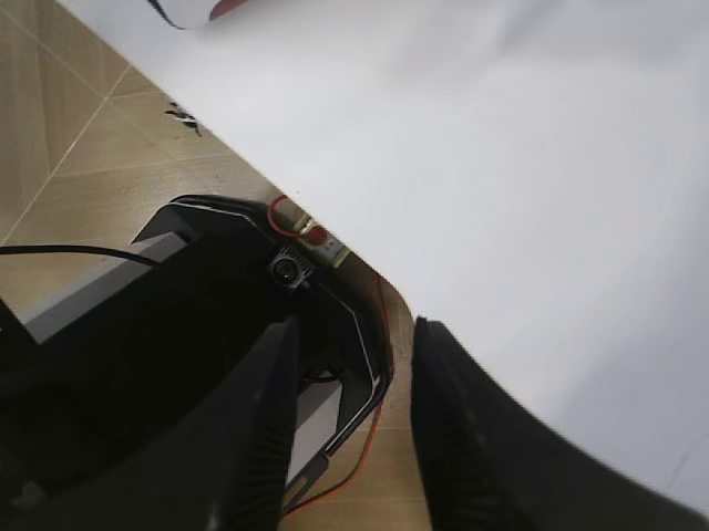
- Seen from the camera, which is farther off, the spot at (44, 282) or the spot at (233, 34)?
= spot at (44, 282)
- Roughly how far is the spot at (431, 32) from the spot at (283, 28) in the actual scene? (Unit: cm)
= 8.9
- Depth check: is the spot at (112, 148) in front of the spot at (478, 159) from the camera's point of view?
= no
